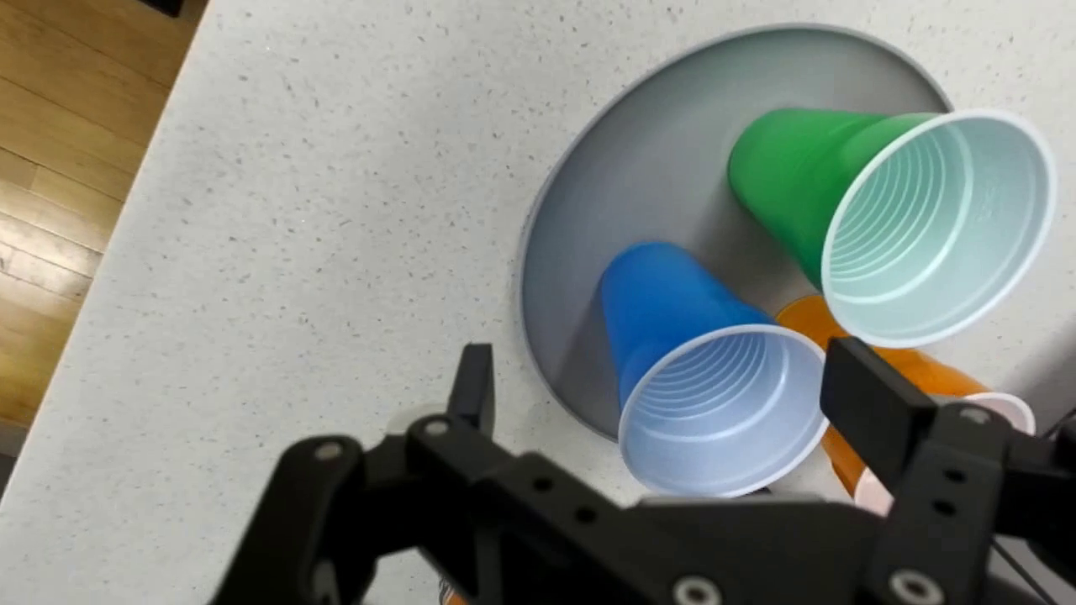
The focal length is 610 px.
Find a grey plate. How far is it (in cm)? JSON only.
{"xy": [636, 186], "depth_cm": 32.4}
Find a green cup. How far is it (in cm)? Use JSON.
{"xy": [905, 200], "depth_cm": 28.5}
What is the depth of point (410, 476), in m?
0.111
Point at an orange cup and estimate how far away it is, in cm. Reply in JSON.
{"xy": [804, 316], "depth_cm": 37.4}
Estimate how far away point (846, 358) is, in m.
0.149
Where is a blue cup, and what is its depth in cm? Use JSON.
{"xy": [719, 370], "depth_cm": 30.2}
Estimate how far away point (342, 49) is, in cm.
27.4
